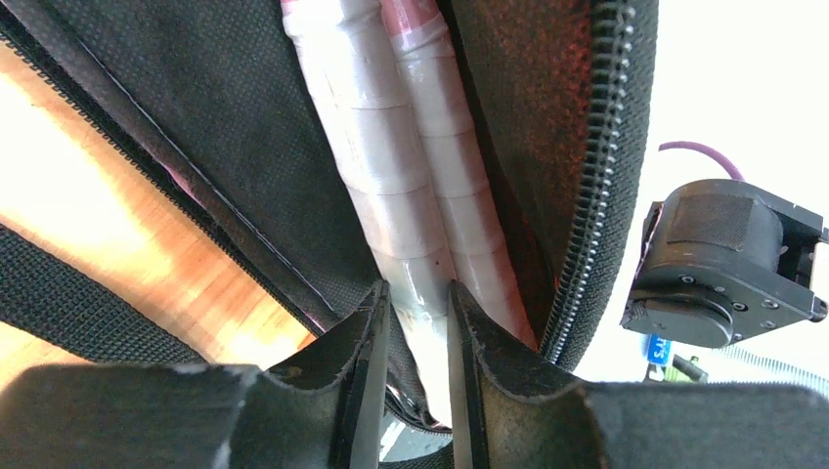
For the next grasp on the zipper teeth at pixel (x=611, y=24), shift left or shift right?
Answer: Right.
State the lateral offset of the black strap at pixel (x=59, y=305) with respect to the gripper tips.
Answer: 0.094 meters to the left.
